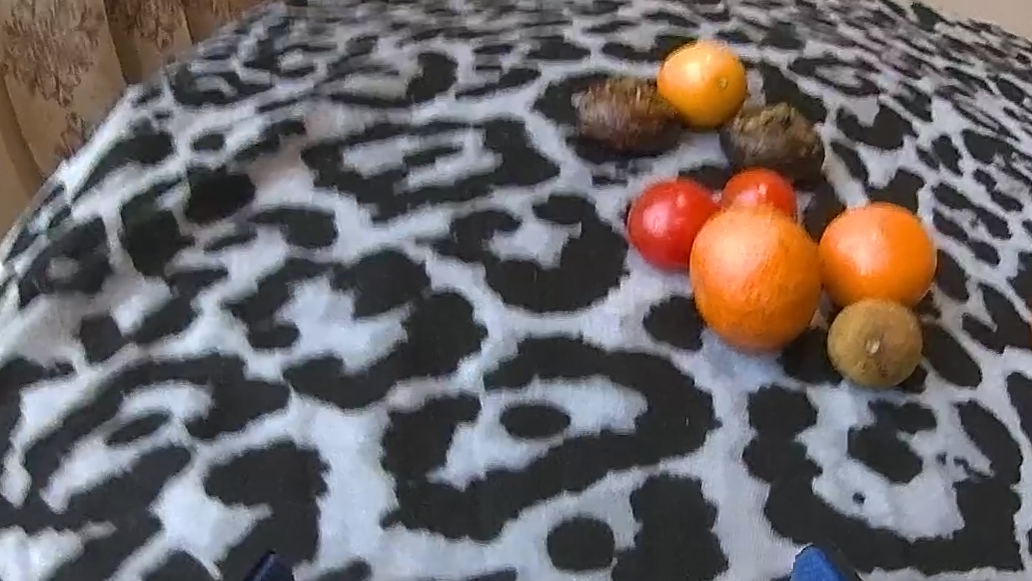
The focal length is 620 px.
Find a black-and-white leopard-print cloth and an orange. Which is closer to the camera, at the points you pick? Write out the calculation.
Black-and-white leopard-print cloth: pixel (334, 303), depth ~ 18.3 cm
Orange: pixel (755, 262), depth ~ 15.0 cm
Comparison: 15.0 < 18.3
Answer: orange
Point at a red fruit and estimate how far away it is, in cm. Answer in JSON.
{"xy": [666, 217], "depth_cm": 17.8}
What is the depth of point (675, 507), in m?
0.139
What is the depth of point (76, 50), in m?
0.417
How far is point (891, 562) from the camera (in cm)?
12.7
